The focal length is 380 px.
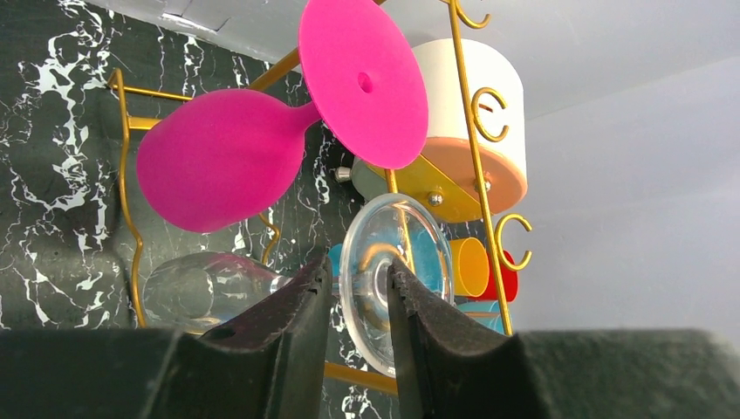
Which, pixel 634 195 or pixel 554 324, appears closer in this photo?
pixel 634 195

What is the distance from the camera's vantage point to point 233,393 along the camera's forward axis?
46 mm

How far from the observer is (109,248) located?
1.193ft

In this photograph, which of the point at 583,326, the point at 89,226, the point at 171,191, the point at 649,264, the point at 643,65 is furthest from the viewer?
the point at 583,326

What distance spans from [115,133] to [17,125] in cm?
7.4

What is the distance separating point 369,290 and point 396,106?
7.8cm

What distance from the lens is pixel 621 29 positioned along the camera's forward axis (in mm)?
574

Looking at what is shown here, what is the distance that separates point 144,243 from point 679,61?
91.9 cm

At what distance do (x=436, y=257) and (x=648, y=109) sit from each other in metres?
0.85

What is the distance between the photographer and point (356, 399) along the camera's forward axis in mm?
557

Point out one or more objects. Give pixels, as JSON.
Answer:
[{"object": "wine glass", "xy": [214, 292]}, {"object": "pink glass", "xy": [218, 157]}]

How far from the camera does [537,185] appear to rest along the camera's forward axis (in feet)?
3.01

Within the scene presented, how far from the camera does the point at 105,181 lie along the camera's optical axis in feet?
1.21

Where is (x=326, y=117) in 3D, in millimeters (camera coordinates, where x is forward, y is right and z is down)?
(130, -13, -33)

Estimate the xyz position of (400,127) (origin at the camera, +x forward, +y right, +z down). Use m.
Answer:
(0.160, 0.016, -0.036)

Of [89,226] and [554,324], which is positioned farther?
[554,324]

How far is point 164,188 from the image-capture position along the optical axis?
220mm

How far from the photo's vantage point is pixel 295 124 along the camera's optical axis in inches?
7.38
